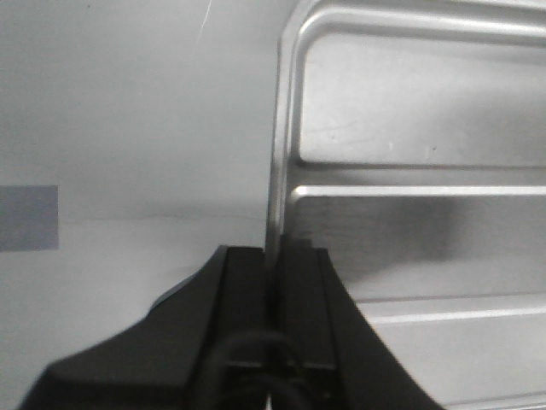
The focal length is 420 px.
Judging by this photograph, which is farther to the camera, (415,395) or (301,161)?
(301,161)

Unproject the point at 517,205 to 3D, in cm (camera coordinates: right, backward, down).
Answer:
(8.5, -14.2, 0.6)

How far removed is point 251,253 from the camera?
110mm

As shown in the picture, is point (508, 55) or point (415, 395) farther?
point (508, 55)

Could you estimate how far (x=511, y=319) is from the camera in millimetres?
153

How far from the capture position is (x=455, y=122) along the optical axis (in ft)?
0.451

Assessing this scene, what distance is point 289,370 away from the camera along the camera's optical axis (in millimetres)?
71

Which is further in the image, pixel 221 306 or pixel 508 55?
pixel 508 55

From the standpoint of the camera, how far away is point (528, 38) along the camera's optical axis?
0.136 meters

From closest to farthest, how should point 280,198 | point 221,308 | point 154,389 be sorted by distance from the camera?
point 154,389 → point 221,308 → point 280,198

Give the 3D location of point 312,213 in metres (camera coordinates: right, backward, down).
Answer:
(0.015, -0.130, 0.009)

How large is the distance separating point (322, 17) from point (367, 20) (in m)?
0.013

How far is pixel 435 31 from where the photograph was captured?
129 mm

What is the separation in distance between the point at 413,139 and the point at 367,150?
0.64 inches

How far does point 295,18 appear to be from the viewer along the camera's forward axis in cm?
11.7

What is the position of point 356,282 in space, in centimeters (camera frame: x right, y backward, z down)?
(3.2, -14.3, 3.3)

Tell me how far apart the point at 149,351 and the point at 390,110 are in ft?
0.327

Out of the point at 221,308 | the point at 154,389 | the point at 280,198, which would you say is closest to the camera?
the point at 154,389

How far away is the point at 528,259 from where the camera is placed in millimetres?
148

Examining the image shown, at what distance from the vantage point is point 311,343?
74mm

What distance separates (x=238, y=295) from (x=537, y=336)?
0.130m

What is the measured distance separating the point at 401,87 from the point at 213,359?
0.099 m
